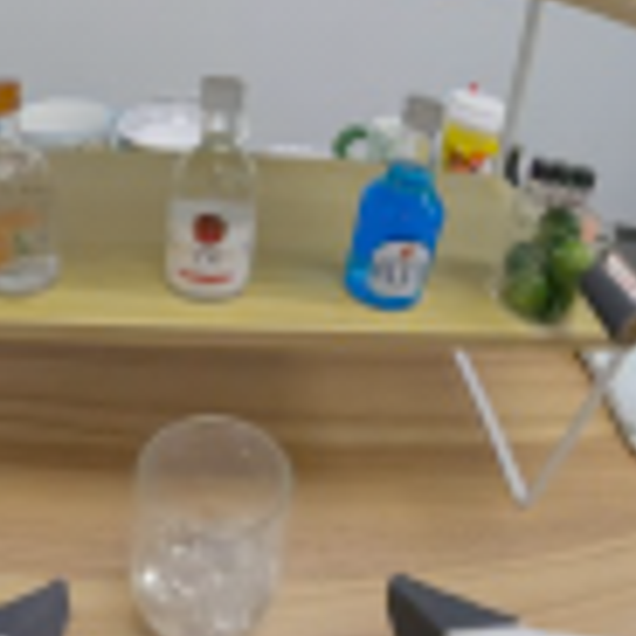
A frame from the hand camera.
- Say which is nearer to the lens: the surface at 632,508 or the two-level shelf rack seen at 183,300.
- The two-level shelf rack seen at 183,300 is closer to the camera.
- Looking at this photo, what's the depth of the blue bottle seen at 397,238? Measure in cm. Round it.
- It's roughly 27 centimetres from the lens.
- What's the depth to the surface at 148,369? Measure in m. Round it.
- Maybe 0.45 metres.
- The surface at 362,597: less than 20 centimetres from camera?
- no
